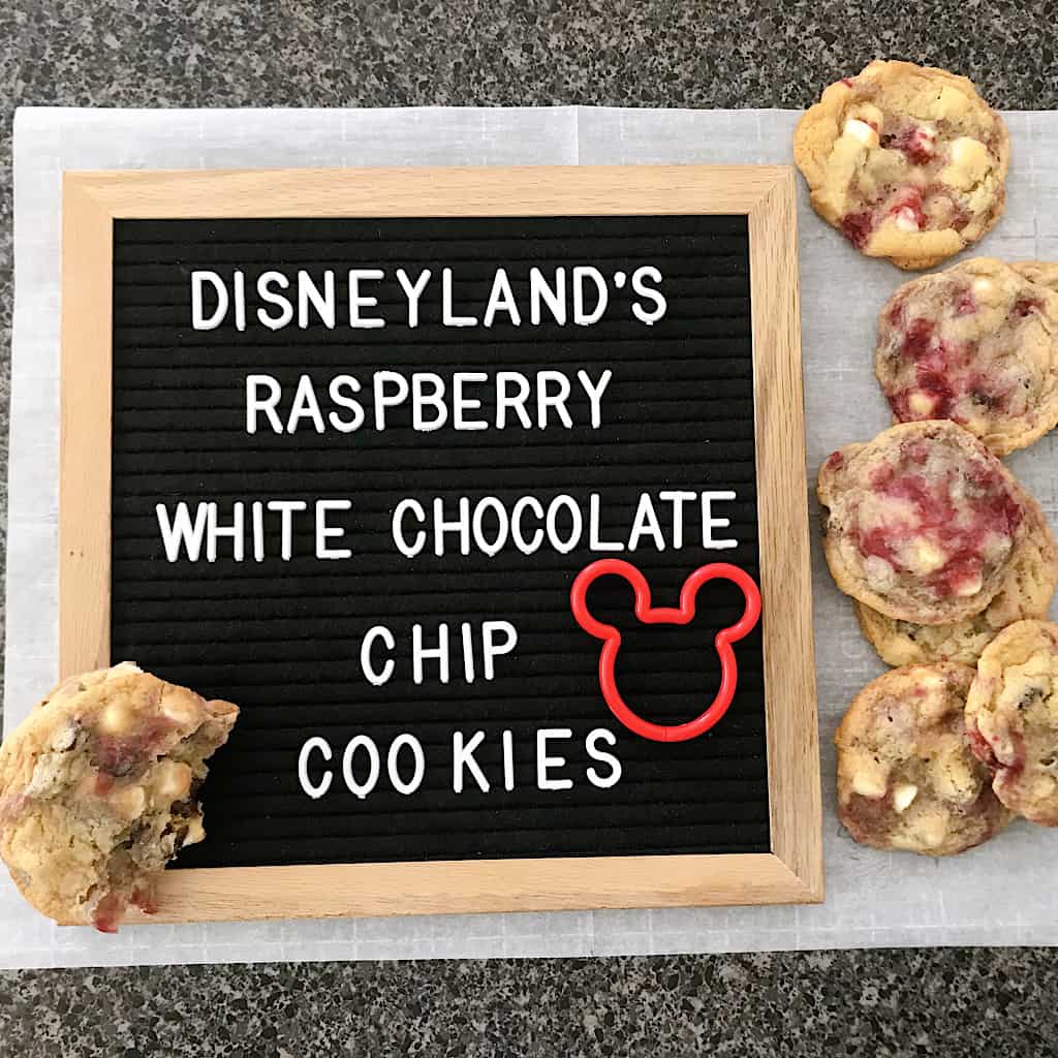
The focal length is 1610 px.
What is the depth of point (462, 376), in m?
0.555
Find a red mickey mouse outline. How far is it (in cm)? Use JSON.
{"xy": [664, 618], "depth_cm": 54.0}
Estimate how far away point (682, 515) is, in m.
0.552
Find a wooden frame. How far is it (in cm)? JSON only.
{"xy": [774, 521], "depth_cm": 55.3}
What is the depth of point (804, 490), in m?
0.555
